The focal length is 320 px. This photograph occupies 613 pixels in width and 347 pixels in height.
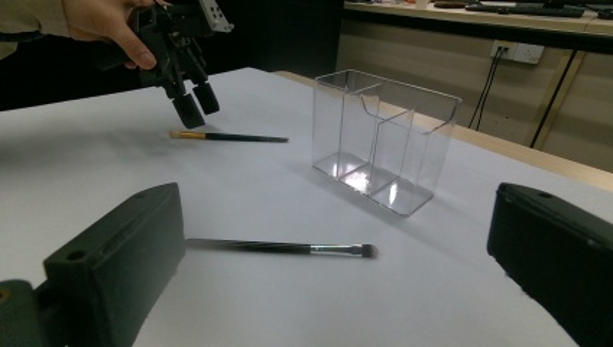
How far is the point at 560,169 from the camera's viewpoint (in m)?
0.401

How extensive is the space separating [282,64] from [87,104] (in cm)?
85.3

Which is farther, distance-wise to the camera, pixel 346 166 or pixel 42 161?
pixel 42 161

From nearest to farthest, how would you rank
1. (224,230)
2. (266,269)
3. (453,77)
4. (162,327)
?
1. (162,327)
2. (266,269)
3. (224,230)
4. (453,77)

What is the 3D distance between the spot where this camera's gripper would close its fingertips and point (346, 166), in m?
0.209

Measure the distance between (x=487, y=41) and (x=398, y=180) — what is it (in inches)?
52.37

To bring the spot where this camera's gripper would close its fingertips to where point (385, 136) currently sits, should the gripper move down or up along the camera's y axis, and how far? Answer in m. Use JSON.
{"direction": "up", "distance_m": 0.037}

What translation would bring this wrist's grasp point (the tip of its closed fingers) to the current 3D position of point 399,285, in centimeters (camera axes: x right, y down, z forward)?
(5.8, 7.4, 11.1)

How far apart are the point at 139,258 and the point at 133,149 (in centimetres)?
37.6

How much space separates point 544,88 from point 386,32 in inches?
29.32

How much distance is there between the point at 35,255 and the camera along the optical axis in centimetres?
24.2

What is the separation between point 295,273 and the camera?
0.756 ft

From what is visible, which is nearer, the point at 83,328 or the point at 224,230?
the point at 83,328

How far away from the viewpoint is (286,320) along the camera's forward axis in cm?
19.9

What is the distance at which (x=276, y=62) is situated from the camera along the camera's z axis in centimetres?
123.2

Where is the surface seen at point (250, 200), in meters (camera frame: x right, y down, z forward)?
(-0.054, 0.027, 0.307)

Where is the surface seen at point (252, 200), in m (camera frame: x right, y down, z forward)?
(-0.052, 0.027, 0.307)

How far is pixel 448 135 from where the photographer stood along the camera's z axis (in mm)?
272

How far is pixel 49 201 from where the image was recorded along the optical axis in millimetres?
298

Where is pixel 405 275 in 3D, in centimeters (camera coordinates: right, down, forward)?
(7.3, 7.6, 23.1)

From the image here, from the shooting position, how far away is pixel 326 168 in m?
0.344

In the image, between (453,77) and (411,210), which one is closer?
(411,210)

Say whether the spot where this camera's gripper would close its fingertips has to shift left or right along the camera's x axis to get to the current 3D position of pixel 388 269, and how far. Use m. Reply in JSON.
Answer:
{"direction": "right", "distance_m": 0.053}

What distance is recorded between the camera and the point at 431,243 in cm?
26.0

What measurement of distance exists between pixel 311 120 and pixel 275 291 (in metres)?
0.307

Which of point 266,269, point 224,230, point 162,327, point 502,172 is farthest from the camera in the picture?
point 502,172

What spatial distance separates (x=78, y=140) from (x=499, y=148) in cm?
57.9
